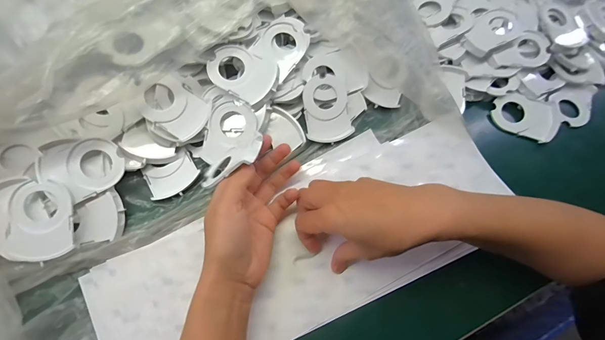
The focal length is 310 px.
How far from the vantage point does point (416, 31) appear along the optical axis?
38.0 cm

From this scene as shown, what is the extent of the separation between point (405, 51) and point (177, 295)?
0.368m

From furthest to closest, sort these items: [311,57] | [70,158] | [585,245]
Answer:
[311,57] > [70,158] > [585,245]

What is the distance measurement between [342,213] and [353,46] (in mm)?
215

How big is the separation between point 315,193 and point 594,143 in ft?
1.280

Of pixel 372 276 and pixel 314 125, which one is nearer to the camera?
pixel 372 276

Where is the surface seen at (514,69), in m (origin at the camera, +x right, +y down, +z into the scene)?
(0.280, -0.133, 0.405)

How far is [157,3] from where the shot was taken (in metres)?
0.335

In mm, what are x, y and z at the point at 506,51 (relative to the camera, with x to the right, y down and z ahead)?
(270, -156, 405)

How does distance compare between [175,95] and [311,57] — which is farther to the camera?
[311,57]

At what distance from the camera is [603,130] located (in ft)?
1.339

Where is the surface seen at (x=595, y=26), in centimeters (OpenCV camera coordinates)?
(42.6, -20.8, 44.5)

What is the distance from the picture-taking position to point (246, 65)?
1.144 ft

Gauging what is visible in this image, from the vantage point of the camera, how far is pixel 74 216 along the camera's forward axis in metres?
0.309

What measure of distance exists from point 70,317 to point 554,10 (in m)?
0.685

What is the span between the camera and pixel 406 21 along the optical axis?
1.235 feet

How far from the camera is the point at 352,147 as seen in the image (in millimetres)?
375

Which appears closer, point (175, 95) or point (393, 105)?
point (175, 95)

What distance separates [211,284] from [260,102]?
0.637 feet

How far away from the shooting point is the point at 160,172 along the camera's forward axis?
34.9 cm

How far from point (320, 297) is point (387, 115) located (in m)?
0.235

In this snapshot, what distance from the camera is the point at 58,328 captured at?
0.286 m

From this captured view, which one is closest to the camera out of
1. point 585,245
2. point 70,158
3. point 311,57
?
point 585,245
